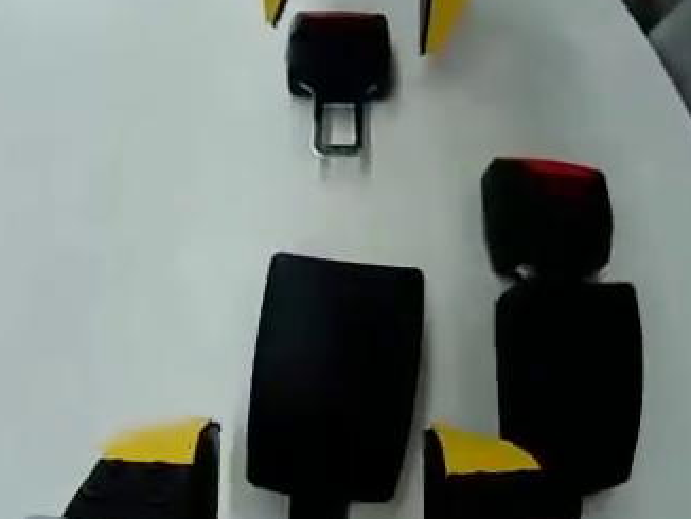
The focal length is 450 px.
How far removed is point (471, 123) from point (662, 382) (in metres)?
0.154

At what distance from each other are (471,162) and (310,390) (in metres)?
0.128

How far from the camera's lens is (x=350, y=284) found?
14.0cm

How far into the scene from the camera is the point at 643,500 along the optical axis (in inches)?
5.48

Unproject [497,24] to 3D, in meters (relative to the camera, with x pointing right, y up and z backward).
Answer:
(0.098, 0.144, -0.243)

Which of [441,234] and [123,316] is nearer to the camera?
[123,316]

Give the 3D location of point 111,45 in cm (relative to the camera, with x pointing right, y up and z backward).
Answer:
(-14.1, 12.7, -22.3)

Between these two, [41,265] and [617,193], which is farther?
[617,193]

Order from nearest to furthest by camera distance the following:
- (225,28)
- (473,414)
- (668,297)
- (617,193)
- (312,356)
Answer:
(312,356), (473,414), (668,297), (617,193), (225,28)

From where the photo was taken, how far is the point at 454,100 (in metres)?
0.213

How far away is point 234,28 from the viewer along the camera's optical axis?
229 millimetres

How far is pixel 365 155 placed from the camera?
19.6cm

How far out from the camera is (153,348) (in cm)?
15.8

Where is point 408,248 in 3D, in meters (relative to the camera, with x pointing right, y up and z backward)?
(0.025, 0.004, -0.180)

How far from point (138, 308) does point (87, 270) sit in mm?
31

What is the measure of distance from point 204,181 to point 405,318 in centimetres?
10.8

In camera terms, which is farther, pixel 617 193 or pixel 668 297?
pixel 617 193

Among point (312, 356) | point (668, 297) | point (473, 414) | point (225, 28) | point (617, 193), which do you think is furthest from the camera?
point (225, 28)

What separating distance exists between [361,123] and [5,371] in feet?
0.640

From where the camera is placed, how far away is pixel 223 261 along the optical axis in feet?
0.568

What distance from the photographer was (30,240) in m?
0.171

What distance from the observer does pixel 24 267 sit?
0.165 metres

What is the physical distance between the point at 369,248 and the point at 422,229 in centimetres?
2.4
